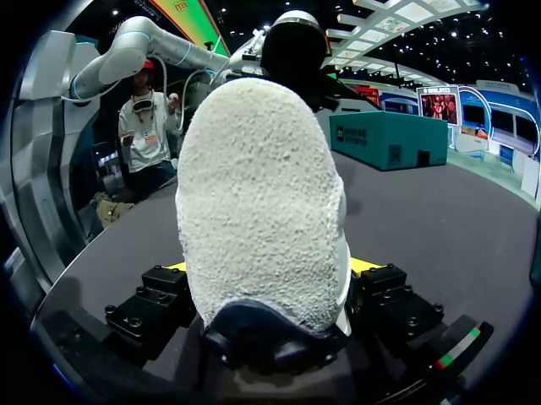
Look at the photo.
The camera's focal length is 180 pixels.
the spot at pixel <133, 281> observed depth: 5.1 inches
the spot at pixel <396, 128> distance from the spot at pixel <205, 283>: 17.5 inches
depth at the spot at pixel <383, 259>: 5.2 inches
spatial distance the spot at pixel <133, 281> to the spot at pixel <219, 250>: 6.6 inches
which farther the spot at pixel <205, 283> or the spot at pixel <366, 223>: the spot at pixel <366, 223>
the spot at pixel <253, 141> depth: 2.2 inches
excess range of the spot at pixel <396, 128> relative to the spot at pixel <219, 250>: 10.6 inches
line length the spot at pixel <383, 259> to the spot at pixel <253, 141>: 5.9 inches
